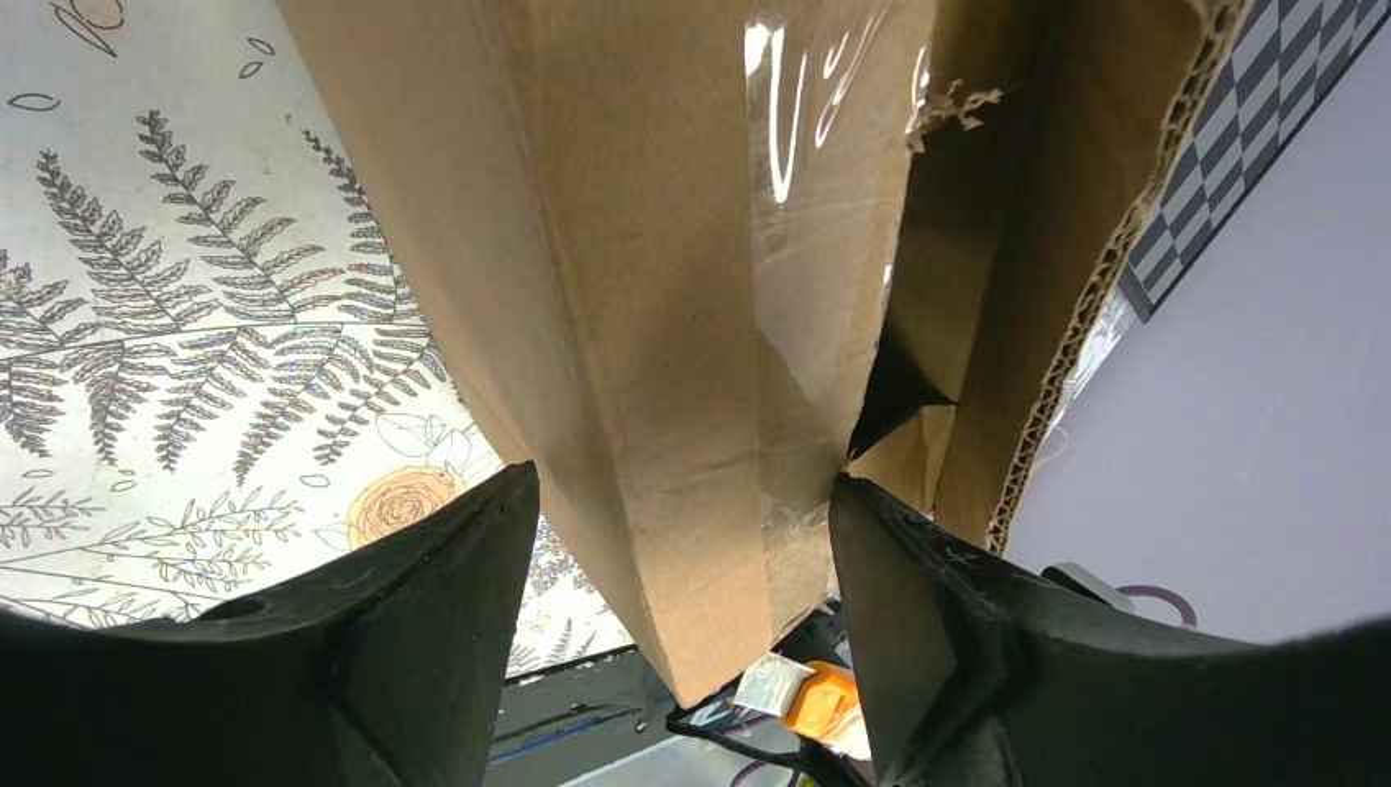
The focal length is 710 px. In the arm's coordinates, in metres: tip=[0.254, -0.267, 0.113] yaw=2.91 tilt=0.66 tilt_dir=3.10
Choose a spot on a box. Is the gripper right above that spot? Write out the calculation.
Box: at (630, 156)
Going straight down, the gripper lands at: (688, 489)
Offset right in the picture ≈ -0.018 m
Offset up in the picture ≈ 0.083 m
Picture right, in the arm's axes = (cos(yaw), sin(yaw)) = (cos(2.91), sin(2.91)) = (-0.973, 0.230)
Picture up, in the arm's axes = (-sin(yaw), cos(yaw)) = (-0.230, -0.973)
Move = offset right × picture right + offset up × picture up = -0.018 × (-0.973, 0.230) + 0.083 × (-0.230, -0.973) = (-0.002, -0.085) m
Goal = tip + move = (0.254, -0.267) + (-0.002, -0.085) = (0.252, -0.352) m
Distance to move = √((-0.002)² + (-0.085)²) = 0.085 m
Lined up (within 0.02 m)? 0.085 ≥ 0.02, so no
